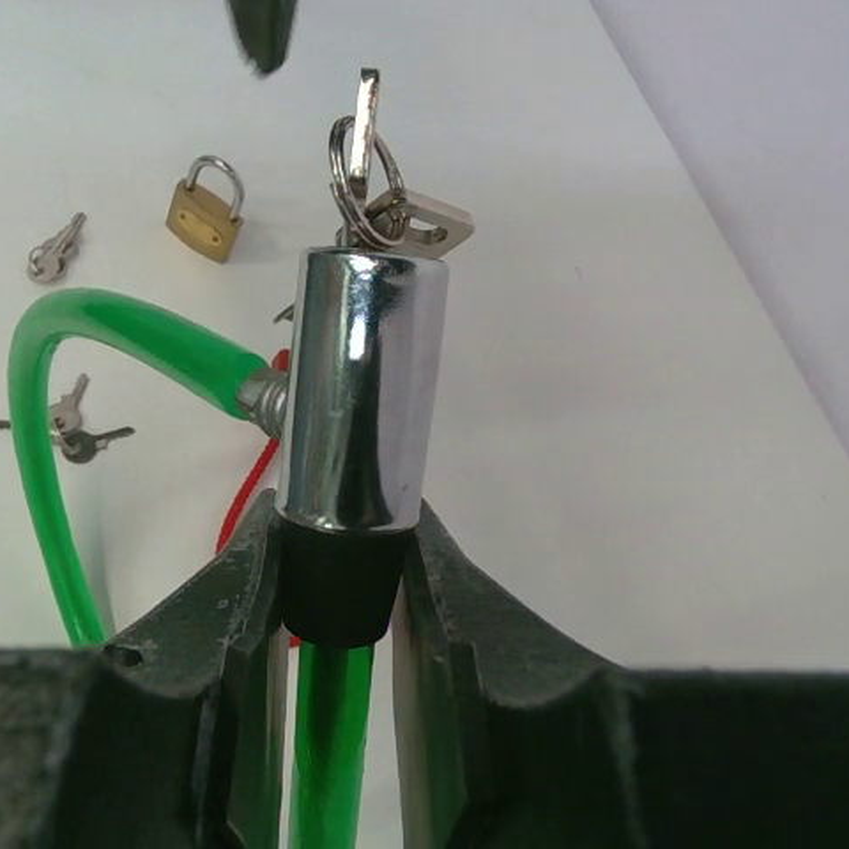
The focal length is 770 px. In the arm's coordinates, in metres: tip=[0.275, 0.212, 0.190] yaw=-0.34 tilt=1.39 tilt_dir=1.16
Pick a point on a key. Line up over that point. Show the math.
Key: at (48, 257)
Where the gripper would land: (346, 511)
Offset right in the image ≈ -0.082 m
Offset up in the image ≈ 0.184 m
Image right, in the arm's axes = (cos(yaw), sin(yaw)) = (cos(-0.34), sin(-0.34)) = (0.943, -0.333)
Image up, in the arm's axes = (-sin(yaw), cos(yaw)) = (0.333, 0.943)
Move = offset right · image right + offset up · image up = -0.082 · (0.943, -0.333) + 0.184 · (0.333, 0.943) = (-0.016, 0.201) m
Goal = tip + move = (0.275, 0.212) + (-0.016, 0.201) = (0.259, 0.413) m
Distance to move = √((-0.016)² + 0.201²) = 0.202 m
Already lined up (within 0.02 m)? 0.202 ≥ 0.02, so no
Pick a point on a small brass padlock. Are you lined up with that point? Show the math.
Small brass padlock: at (206, 221)
Where the gripper would land: (346, 511)
Offset right in the image ≈ -0.013 m
Offset up in the image ≈ 0.215 m
Image right, in the arm's axes = (cos(yaw), sin(yaw)) = (cos(-0.34), sin(-0.34)) = (0.943, -0.333)
Image up, in the arm's axes = (-sin(yaw), cos(yaw)) = (0.333, 0.943)
Move = offset right · image right + offset up · image up = -0.013 · (0.943, -0.333) + 0.215 · (0.333, 0.943) = (0.059, 0.207) m
Goal = tip + move = (0.275, 0.212) + (0.059, 0.207) = (0.334, 0.419) m
Distance to move = √(0.059² + 0.207²) = 0.215 m
Lined up (within 0.02 m)? 0.215 ≥ 0.02, so no
